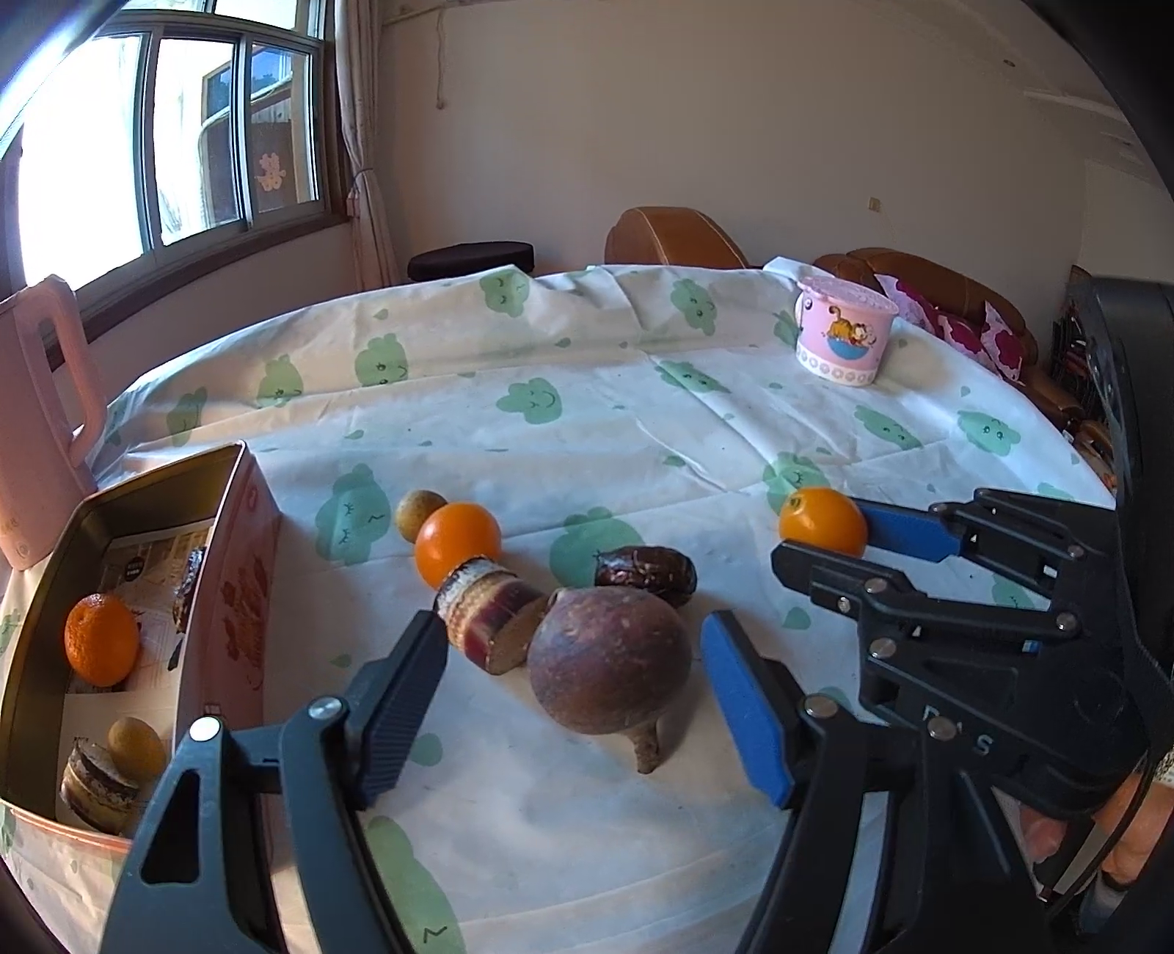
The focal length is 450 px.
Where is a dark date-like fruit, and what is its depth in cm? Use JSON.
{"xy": [644, 574], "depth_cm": 15.2}
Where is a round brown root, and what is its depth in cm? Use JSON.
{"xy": [610, 669], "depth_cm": 11.1}
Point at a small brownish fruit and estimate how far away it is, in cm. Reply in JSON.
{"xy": [419, 514], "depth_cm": 18.6}
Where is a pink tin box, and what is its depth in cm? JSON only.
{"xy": [243, 588], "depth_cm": 14.7}
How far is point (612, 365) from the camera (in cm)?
34.9
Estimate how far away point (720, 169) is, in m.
1.810
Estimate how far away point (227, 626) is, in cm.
12.5
